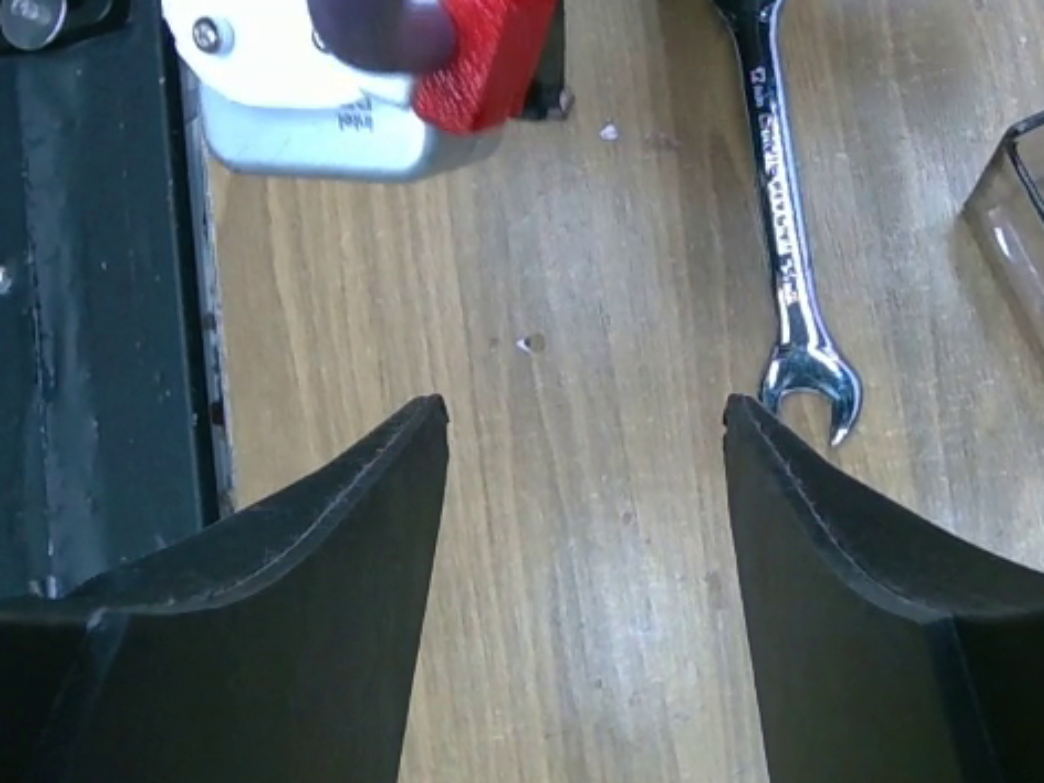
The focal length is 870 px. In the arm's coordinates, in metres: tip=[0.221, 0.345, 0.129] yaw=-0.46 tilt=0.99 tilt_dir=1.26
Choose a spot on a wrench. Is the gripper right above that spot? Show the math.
Wrench: at (806, 363)
Where the gripper would land: (685, 406)
Offset right in the image ≈ 0.035 m
Offset up in the image ≈ 0.012 m
Image right, in the arm's axes = (cos(yaw), sin(yaw)) = (cos(-0.46), sin(-0.46)) = (0.896, -0.444)
Image up, in the arm's axes = (-sin(yaw), cos(yaw)) = (0.444, 0.896)
Move = offset right × image right + offset up × image up = 0.035 × (0.896, -0.444) + 0.012 × (0.444, 0.896) = (0.037, -0.005) m
New position = tip + move = (0.221, 0.345) + (0.037, -0.005) = (0.258, 0.340) m
Length of the move = √(0.037² + (-0.005)²) = 0.037 m
Lined up (within 0.02 m)? 0.037 ≥ 0.02, so no
